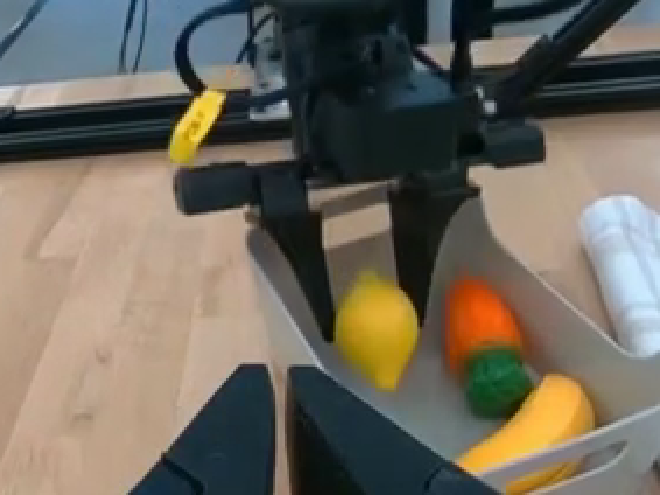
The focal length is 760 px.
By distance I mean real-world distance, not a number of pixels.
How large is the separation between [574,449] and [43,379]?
0.979 feet

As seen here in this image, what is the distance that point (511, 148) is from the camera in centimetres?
38.5

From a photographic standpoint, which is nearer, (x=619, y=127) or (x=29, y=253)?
(x=29, y=253)

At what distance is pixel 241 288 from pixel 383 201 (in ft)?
0.42

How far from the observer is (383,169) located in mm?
333

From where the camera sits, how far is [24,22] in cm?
366.2

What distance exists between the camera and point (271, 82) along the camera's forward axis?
71.5 cm

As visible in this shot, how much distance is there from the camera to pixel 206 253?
53.5cm

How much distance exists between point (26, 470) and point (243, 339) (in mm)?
148

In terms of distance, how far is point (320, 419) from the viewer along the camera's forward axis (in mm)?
87

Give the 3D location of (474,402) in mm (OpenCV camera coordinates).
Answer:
(71, 78, 392)

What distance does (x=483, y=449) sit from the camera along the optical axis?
0.34m

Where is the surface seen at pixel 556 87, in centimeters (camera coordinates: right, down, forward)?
(18.5, -13.3, 67.3)

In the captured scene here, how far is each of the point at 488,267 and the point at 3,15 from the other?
3.96 m

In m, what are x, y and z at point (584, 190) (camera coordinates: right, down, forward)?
(0.178, -0.040, 0.573)

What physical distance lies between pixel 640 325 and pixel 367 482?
0.38 meters

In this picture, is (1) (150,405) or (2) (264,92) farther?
(2) (264,92)

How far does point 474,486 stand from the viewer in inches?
2.83

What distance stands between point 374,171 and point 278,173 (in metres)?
0.05

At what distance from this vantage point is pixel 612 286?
17.71 inches

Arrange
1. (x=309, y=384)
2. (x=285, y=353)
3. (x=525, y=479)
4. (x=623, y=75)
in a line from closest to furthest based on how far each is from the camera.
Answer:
1. (x=309, y=384)
2. (x=525, y=479)
3. (x=285, y=353)
4. (x=623, y=75)

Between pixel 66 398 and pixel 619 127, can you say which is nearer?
pixel 66 398

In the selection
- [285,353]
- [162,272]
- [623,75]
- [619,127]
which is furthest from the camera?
[623,75]
